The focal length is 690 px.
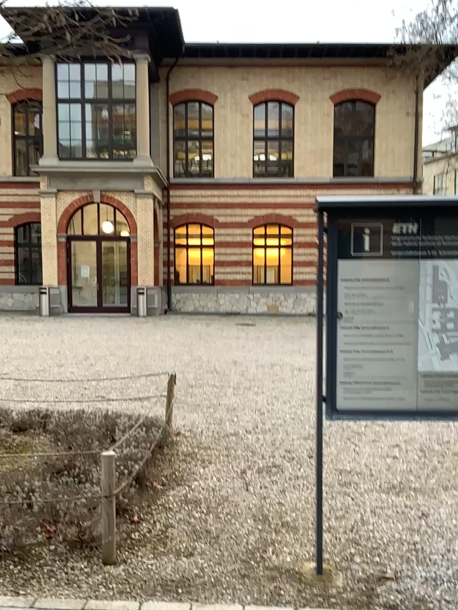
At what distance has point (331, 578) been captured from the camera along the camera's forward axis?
352cm

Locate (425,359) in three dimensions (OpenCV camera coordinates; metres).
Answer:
(1.03, 0.29, 3.59)

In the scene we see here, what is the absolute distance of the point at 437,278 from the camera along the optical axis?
140 inches

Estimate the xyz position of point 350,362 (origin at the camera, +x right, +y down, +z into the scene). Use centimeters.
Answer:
(64, 31, 359)

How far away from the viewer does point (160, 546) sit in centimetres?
384

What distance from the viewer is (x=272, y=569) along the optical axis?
3.60m

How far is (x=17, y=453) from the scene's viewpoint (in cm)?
484

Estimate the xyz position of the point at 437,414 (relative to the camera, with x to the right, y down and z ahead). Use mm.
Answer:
(1085, 570, 3528)

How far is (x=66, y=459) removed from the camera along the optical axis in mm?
4806

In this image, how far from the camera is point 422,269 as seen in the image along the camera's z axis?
3560 millimetres

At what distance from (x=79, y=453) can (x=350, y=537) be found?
2.04 metres

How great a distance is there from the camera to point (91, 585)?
10.9ft

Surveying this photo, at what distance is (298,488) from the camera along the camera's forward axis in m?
4.79
